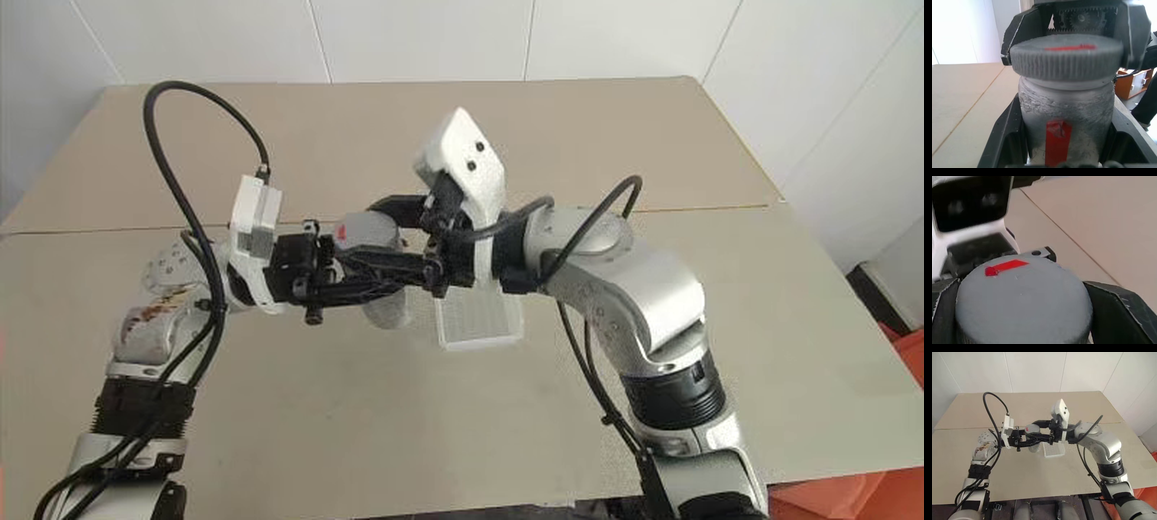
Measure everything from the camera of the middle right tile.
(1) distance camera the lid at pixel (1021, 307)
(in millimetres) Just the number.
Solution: 87
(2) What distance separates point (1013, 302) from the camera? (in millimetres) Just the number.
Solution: 88
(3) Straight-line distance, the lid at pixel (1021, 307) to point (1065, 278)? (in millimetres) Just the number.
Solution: 21
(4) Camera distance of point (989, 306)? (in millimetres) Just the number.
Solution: 85
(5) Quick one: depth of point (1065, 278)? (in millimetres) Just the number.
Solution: 99
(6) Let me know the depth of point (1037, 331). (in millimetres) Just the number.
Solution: 80
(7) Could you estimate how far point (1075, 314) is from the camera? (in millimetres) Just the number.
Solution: 87
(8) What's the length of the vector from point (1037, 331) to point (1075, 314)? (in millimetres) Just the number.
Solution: 14
